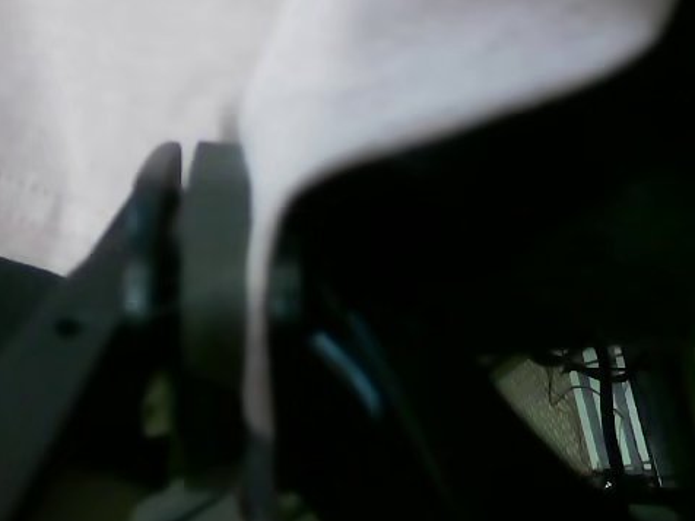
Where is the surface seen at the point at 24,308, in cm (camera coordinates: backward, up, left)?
(-16.9, -1.1, 7.2)

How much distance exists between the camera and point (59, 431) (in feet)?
0.217

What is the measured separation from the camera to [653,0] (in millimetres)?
86

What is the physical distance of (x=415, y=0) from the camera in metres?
0.093

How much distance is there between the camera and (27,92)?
0.480ft

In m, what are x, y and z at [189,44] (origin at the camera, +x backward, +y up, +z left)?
(-0.118, 0.032, 0.024)

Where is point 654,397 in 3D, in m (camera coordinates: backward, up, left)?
(-0.788, -0.127, -0.278)

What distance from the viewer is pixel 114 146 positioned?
0.133 m

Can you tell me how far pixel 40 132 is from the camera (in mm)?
147

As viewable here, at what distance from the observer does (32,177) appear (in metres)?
0.150

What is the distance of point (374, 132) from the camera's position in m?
0.094

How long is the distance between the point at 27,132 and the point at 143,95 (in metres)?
0.038

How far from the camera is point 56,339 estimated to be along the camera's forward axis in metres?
0.078
